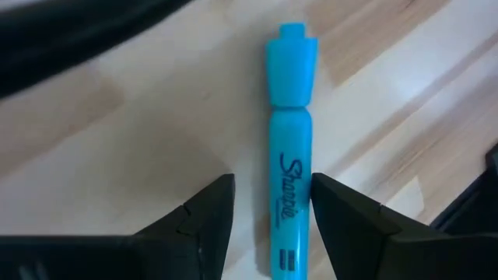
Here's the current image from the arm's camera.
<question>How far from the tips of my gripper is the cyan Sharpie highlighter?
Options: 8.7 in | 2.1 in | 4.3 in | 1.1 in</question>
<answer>1.1 in</answer>
